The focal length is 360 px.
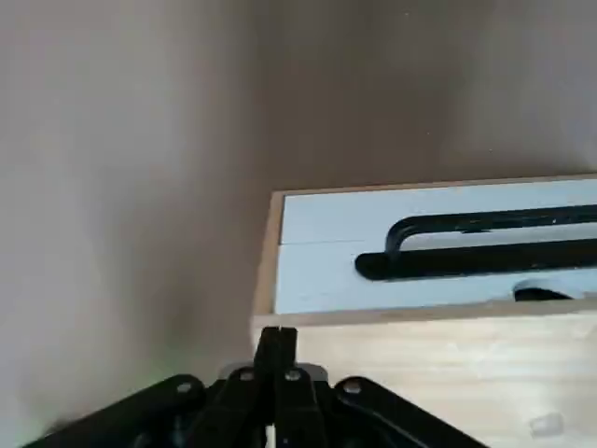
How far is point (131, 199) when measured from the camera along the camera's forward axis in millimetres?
381

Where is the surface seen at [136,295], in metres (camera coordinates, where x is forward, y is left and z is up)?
(0.437, 0.198, -0.080)

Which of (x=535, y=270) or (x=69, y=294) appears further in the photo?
(x=69, y=294)

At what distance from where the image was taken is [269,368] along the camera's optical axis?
118 mm

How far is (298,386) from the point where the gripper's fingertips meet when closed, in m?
0.05

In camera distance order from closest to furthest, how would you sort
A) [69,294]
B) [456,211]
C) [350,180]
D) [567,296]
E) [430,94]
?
[567,296] < [456,211] < [430,94] < [350,180] < [69,294]

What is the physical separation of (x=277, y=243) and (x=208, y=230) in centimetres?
14.2

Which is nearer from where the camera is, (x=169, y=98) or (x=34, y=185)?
(x=169, y=98)

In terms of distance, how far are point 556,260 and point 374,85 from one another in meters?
0.21

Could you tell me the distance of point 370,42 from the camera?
0.32m

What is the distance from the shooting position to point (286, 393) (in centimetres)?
10.0

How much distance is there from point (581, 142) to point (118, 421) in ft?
1.42

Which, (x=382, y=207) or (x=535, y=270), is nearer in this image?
(x=535, y=270)

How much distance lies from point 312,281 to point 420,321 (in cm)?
7.0

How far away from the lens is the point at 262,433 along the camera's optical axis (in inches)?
4.73

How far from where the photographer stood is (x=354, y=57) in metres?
0.32

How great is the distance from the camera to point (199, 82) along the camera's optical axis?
33.0 centimetres

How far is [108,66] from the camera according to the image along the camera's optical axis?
0.32 metres

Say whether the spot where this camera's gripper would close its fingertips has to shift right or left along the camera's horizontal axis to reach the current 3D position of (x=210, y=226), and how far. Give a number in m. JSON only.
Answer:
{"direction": "left", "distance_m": 0.090}

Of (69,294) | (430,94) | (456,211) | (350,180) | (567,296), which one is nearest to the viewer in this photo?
(567,296)

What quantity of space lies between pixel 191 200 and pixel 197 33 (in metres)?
0.16

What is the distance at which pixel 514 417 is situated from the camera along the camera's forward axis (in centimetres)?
23.4

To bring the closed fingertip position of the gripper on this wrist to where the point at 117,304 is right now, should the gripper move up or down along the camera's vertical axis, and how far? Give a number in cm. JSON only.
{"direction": "down", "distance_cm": 4.2}

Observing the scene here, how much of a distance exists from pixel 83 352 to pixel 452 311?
0.48m

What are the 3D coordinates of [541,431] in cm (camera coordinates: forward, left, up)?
(24.0, -16.1, -13.5)

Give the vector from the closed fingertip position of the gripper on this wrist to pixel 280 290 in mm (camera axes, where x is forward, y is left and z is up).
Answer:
(71, 4, 12)

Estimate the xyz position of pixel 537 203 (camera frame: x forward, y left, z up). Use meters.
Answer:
(0.306, -0.203, 0.022)
